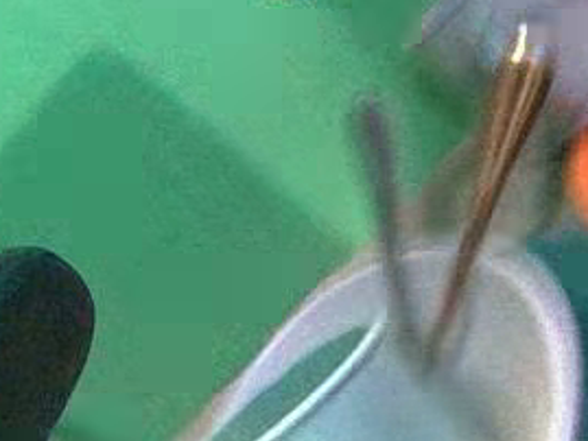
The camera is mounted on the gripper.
What depth would a depth sensor at the camera report for the spot at (x=584, y=195)?
[A] 360 millimetres
[B] 554 millimetres
[C] 233 millimetres
Answer: A
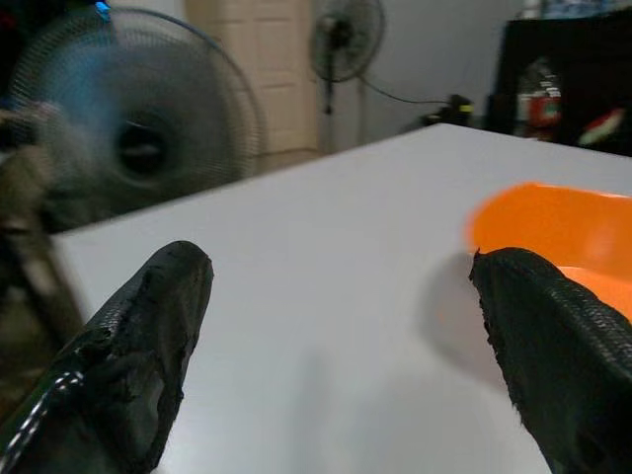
What depth would a depth sensor at the camera report for the spot at (x=163, y=314)?
[A] 113 millimetres
[B] 73 millimetres
Answer: B
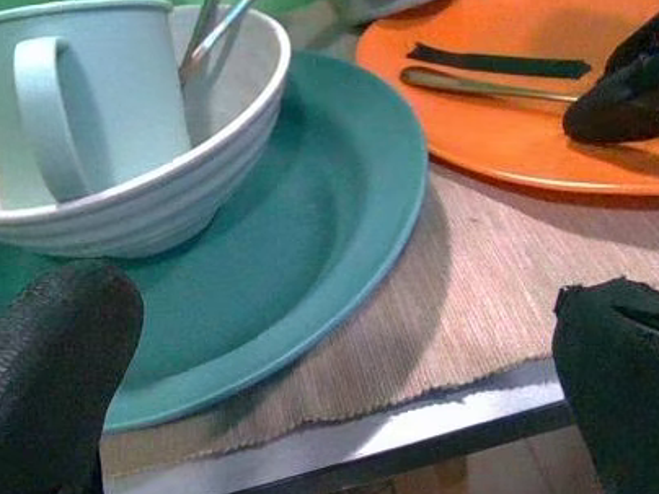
What depth would a depth sensor at the camera report for the spot at (x=51, y=286)?
[A] 82 millimetres
[B] 205 millimetres
[C] 129 millimetres
[D] 324 millimetres
Answer: A
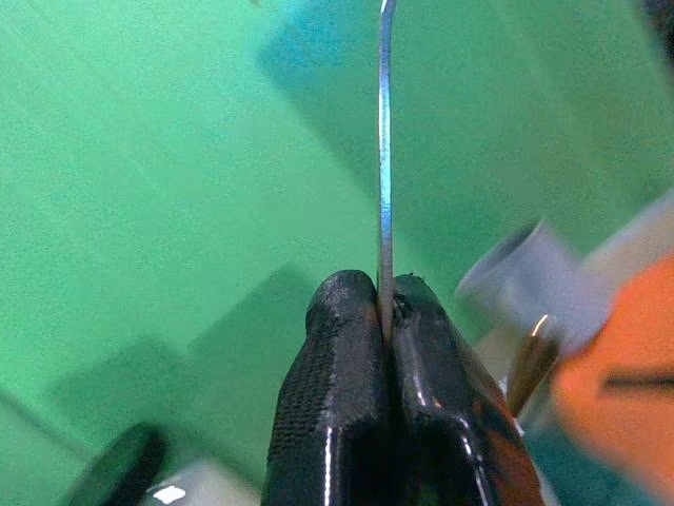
What depth would a depth sensor at the camera report for the spot at (x=395, y=363)?
[A] 48 millimetres
[B] 69 millimetres
[C] 99 millimetres
Answer: B
